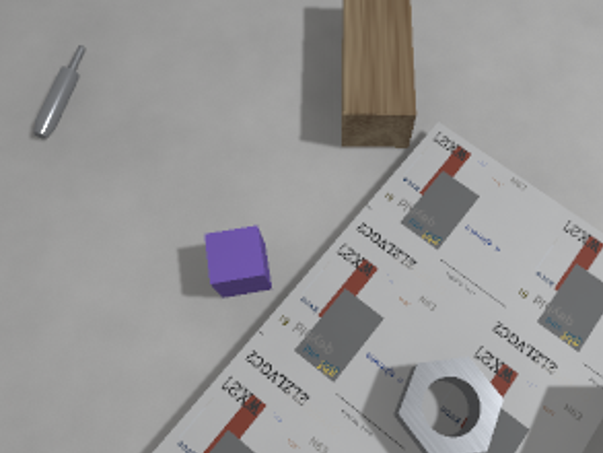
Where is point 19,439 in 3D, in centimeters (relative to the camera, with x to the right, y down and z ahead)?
(-12.5, 9.7, 22.9)

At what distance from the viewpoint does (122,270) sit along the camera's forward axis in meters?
0.26

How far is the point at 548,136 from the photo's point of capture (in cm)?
27.0

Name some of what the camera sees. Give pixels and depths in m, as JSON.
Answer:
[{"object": "block", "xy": [237, 262], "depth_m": 0.228}, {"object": "plug", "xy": [58, 97], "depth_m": 0.291}, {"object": "book", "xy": [350, 363], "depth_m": 0.219}, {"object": "nut", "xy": [476, 404], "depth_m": 0.193}]

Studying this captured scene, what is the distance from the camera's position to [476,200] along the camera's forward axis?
24.6cm

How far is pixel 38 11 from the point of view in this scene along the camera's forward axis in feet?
1.07

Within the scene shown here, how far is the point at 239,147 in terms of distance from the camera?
28.1cm

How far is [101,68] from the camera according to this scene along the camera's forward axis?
1.009 feet

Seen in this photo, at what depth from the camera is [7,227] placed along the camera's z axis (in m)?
0.27

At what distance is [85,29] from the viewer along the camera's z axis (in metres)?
0.32

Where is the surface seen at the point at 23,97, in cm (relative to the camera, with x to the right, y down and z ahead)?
(-15.0, -6.9, 30.3)
